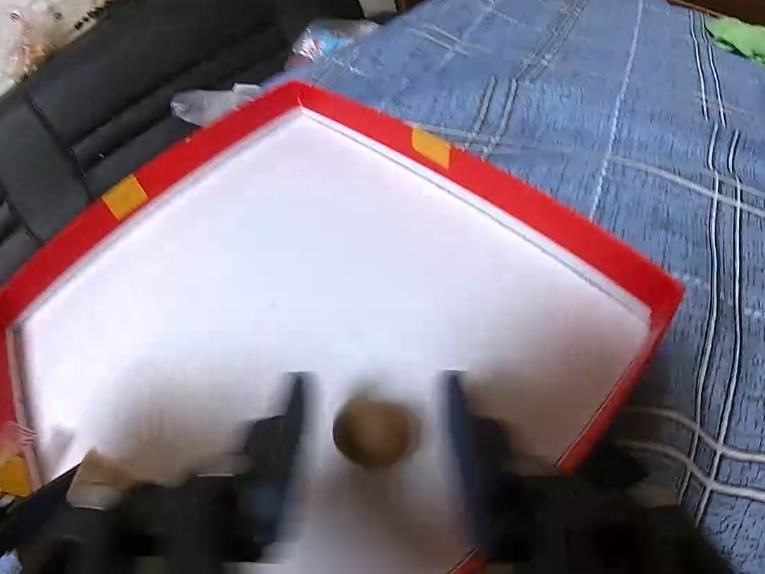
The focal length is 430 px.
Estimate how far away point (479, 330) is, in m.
0.161
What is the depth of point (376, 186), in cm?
22.4
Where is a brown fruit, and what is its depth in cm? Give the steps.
Location: (376, 433)
Edge pixels: (333, 425), (418, 445)
Apparent span = √((418 - 333)² + (445 - 425)²) = 87 px
Physical span ≈ 3.0 cm
Depth = focal length · physical span / apparent span = 430 · 3.0 / 87 = 14.8 cm
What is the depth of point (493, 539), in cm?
6.2
